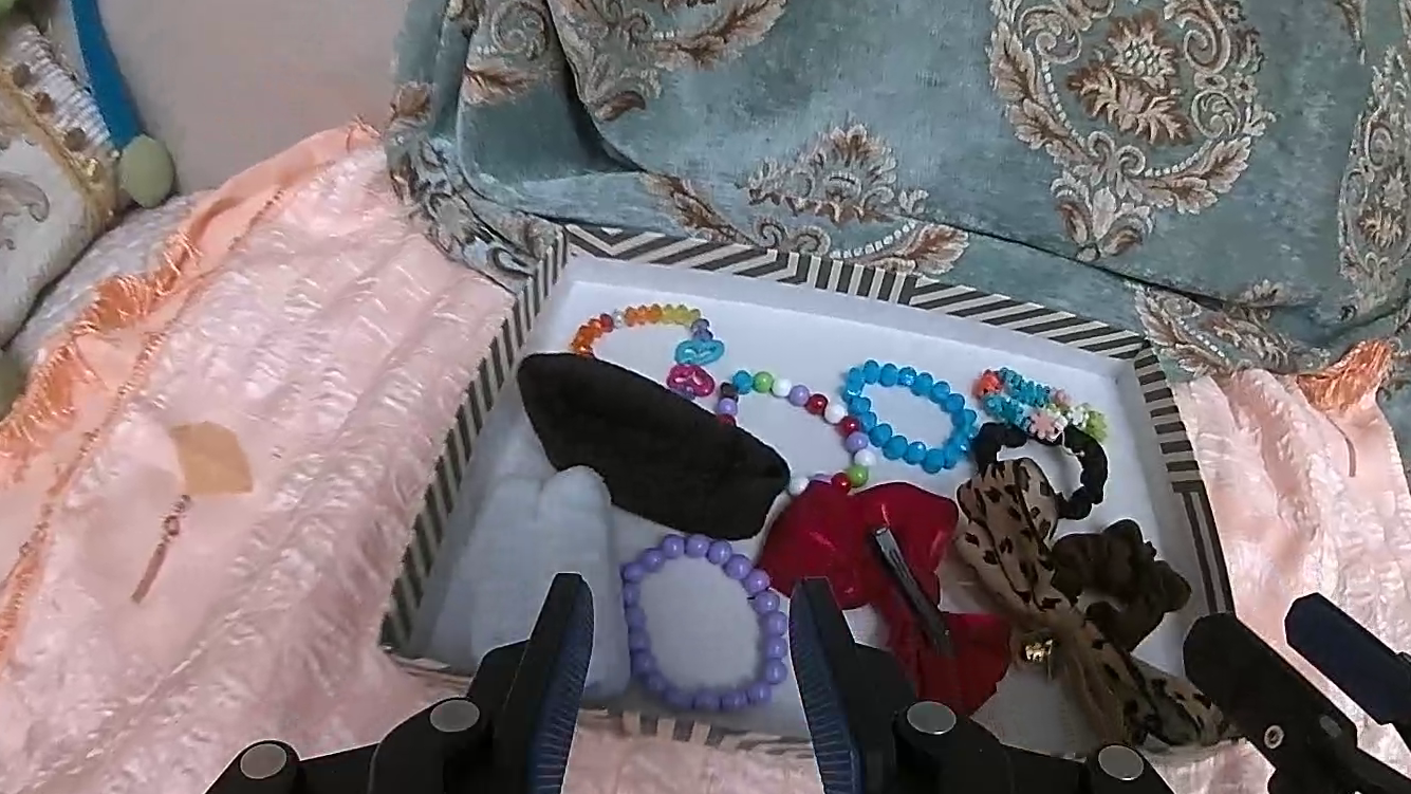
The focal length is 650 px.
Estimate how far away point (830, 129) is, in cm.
35.6
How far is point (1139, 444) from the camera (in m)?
0.290
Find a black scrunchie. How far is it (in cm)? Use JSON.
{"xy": [681, 468], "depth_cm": 24.7}
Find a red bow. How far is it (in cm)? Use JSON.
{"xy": [821, 531], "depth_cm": 24.2}
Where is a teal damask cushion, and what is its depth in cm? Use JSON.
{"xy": [1097, 34], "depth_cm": 28.2}
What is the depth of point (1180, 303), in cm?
35.0
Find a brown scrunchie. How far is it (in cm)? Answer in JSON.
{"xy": [1009, 516], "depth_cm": 22.0}
